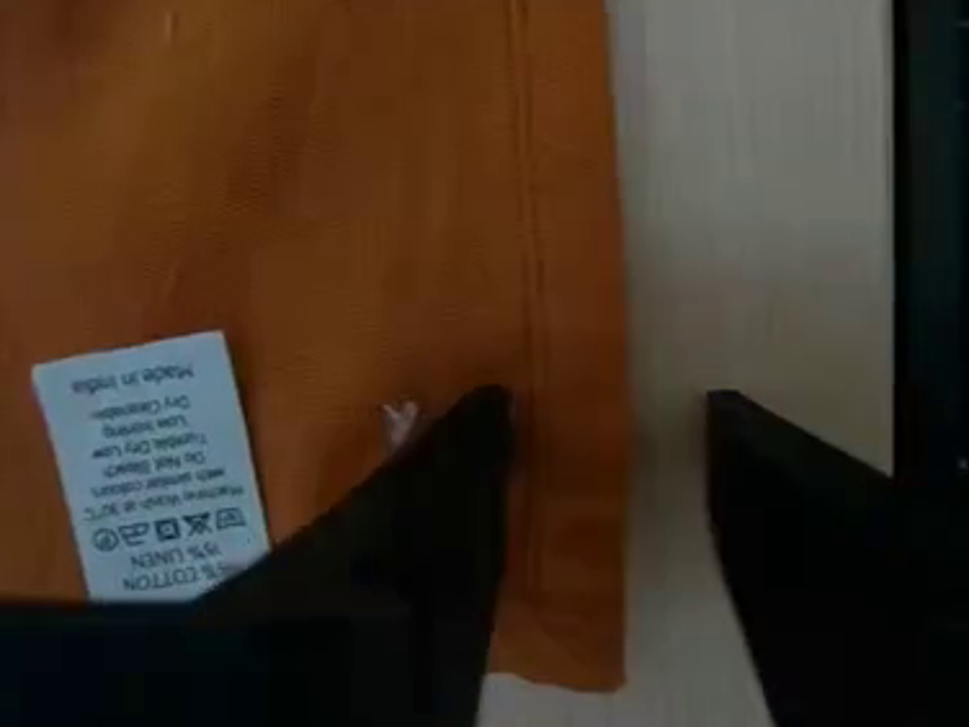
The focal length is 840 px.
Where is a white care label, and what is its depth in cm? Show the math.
Pixel: (153, 462)
Opposite edges: (65, 492), (250, 448)
Apparent size = √((250 - 65)² + (492 - 448)²) = 190 px
Actual size ≈ 2.5 cm
Distance from the camera = focal length × actual size / apparent size = 840 × 2.5 / 190 = 11.1 cm
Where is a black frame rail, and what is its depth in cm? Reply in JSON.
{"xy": [957, 143], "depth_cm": 10.4}
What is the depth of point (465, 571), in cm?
7.5
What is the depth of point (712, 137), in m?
0.106
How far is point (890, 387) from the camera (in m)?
0.107
